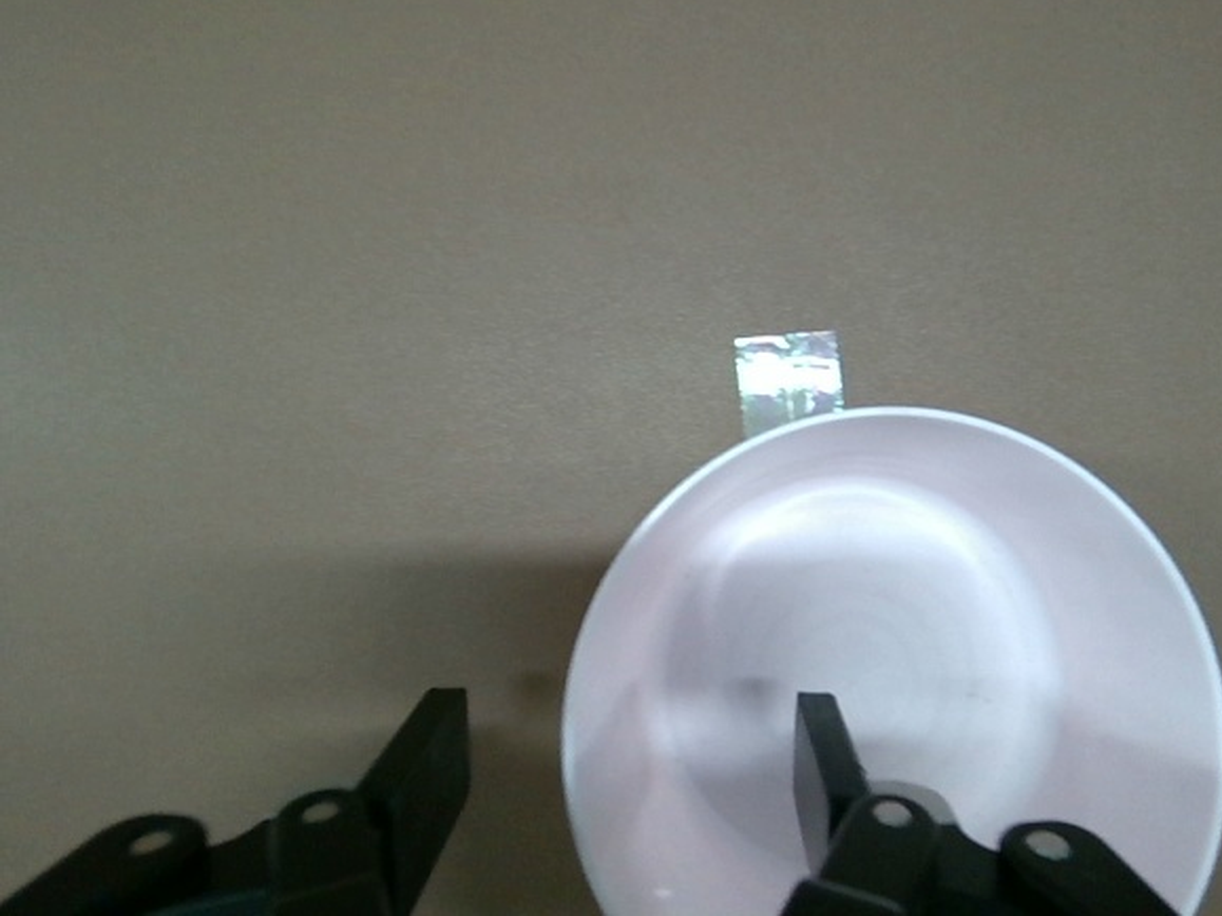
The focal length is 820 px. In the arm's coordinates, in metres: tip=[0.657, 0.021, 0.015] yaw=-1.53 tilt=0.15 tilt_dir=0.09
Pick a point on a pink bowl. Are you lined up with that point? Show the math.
Pink bowl: at (906, 621)
Going straight down, the gripper lands at: (633, 713)
Offset right in the picture ≈ 0.062 m
Offset up in the picture ≈ 0.016 m
Picture right, in the arm's axes = (cos(yaw), sin(yaw)) = (cos(-1.53), sin(-1.53)) = (0.041, -0.999)
Picture up, in the arm's axes = (-sin(yaw), cos(yaw)) = (0.999, 0.041)
Move = offset right · picture right + offset up · picture up = 0.062 · (0.041, -0.999) + 0.016 · (0.999, 0.041) = (0.019, -0.061) m
Target = tip + move = (0.657, 0.021) + (0.019, -0.061) = (0.676, -0.040) m
Length of the move = √(0.019² + (-0.061)²) = 0.064 m
Lined up (within 0.02 m)? 0.064 ≥ 0.02, so no
